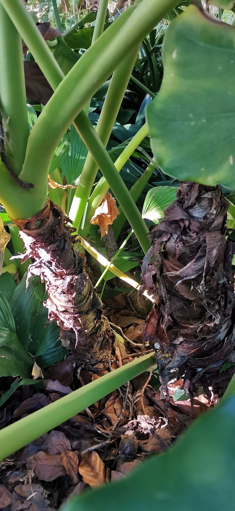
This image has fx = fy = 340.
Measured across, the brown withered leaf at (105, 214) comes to 0.048 metres.
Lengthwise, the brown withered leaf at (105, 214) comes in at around 0.093 metres.
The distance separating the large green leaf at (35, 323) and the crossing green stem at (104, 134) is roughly 0.430 metres.
